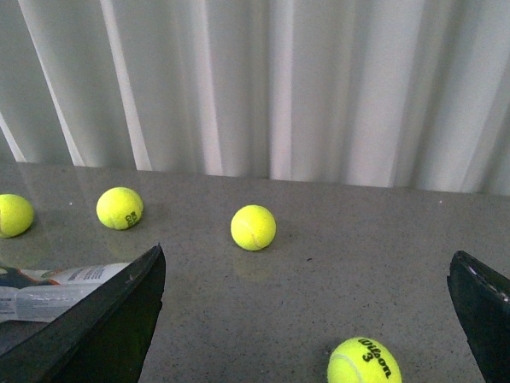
The gap from the gripper tips to the Wilson ball seen at (365, 362) is around 10.3 inches.
Measured against the claw, the can seen at (51, 288) lies left.
To be aimed dead at the can seen at (51, 288), I should move in my camera view down.
